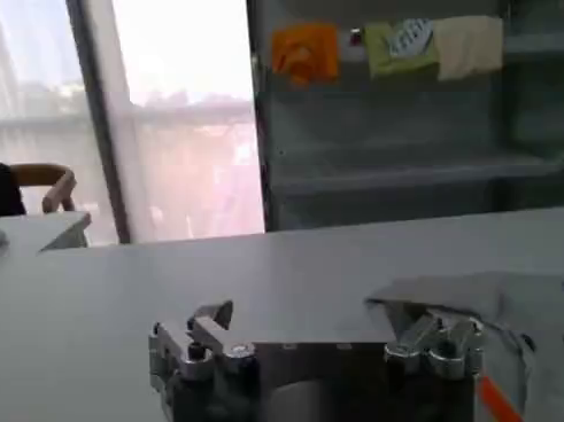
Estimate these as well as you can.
Q1. Let me know the depth of the surface at x=1, y=345. I need it in m. A rough figure will do.
A1. 0.37 m

Q2. For this image, determine the depth of the surface at x=107, y=218. I need it in m. A rough figure will do.
A2. 1.81 m

Q3. Let me know the depth of the surface at x=206, y=184. I need it in m. A rough figure will do.
A3. 1.73 m

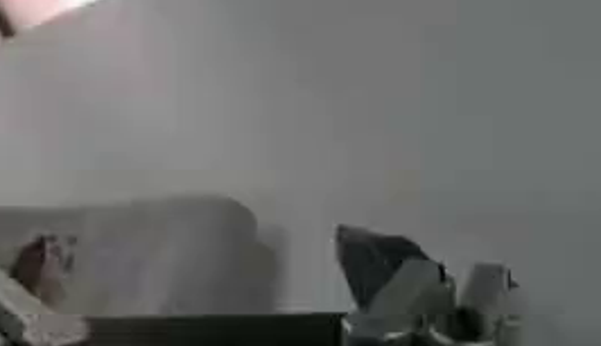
Q4. Let me know the depth of the surface at x=462, y=41. I need it in m. A rough figure will do.
A4. 0.36 m

Q5. For this image, determine the depth of the surface at x=116, y=111. I need it in m. A rough figure will do.
A5. 0.44 m

Q6. Let me know the depth of the surface at x=188, y=290. I need it in m. A rough figure will do.
A6. 0.31 m

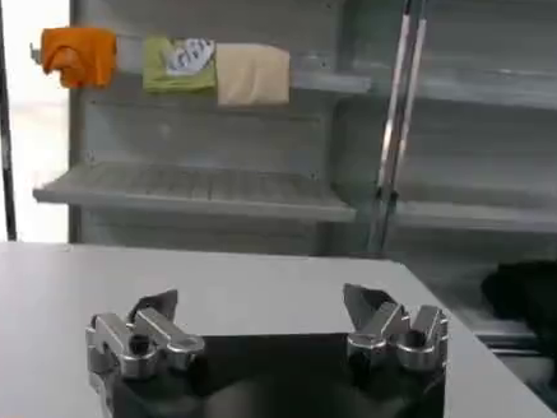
Q7. Let me know the depth of the surface at x=319, y=166. I need it in m. A rough figure will do.
A7. 1.58 m

Q8. For this image, determine the depth of the surface at x=518, y=22. I need it in m. A rough figure will do.
A8. 1.55 m

Q9. Let me know the depth of the surface at x=121, y=77. I need it in m. A rough figure will do.
A9. 1.10 m

